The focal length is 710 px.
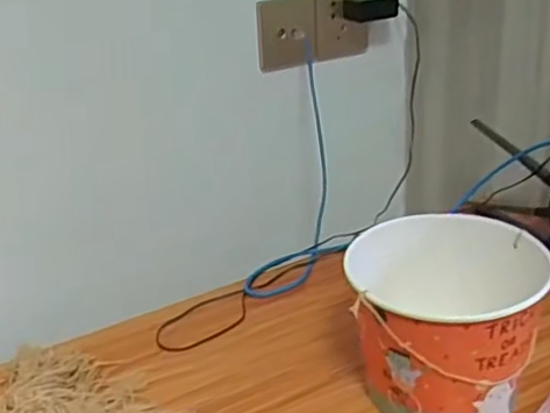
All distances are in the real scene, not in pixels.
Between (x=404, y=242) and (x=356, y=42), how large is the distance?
478mm

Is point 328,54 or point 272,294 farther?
point 328,54

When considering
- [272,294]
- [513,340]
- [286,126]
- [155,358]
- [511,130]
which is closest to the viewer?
[513,340]

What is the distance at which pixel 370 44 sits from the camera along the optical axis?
1.025 m

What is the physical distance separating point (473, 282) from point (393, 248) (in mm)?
77

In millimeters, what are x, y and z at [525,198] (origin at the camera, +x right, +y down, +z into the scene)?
(293, -9, 844)

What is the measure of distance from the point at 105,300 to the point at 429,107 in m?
0.563

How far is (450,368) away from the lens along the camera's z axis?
0.547 meters

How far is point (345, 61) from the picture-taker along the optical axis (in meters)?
1.021

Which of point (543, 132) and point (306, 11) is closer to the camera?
point (543, 132)

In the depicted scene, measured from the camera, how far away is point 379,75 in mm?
1020

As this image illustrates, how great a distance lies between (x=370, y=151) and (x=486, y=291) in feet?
1.394

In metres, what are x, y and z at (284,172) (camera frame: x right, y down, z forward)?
(0.013, -0.049, 1.039)

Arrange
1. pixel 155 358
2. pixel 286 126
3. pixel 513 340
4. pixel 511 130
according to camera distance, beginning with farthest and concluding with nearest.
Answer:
pixel 286 126 > pixel 511 130 > pixel 155 358 > pixel 513 340

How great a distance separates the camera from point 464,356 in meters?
0.539

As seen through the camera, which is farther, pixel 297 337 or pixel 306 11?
pixel 306 11

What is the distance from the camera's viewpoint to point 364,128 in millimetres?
1020

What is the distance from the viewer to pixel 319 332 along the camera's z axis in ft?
2.340

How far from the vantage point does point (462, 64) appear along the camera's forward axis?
3.189 feet

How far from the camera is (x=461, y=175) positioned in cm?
105.1

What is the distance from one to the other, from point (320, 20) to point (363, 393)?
54.1 cm

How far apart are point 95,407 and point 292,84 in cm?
57.6

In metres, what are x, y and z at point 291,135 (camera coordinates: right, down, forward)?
(0.023, -0.102, 1.026)
